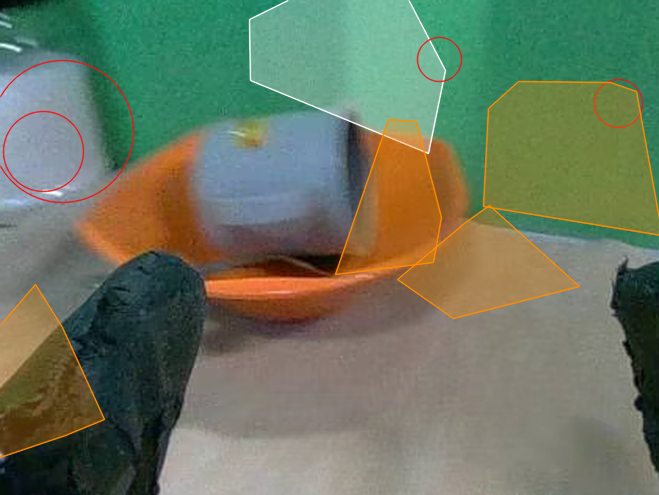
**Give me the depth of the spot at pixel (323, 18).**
roughly 35.8 centimeters

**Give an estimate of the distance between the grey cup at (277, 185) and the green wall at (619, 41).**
roughly 18.0 centimeters

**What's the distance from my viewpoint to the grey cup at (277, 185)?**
roughly 30.2 centimeters

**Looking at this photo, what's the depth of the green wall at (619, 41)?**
roughly 29.7 centimeters

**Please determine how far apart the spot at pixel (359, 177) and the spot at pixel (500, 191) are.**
roughly 8.3 centimeters

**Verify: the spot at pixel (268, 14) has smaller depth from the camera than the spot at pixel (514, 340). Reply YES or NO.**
NO

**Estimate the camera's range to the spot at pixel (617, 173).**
roughly 32.4 centimeters

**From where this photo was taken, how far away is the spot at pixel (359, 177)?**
roughly 33.9 centimeters

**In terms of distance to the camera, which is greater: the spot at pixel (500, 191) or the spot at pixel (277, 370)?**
the spot at pixel (500, 191)

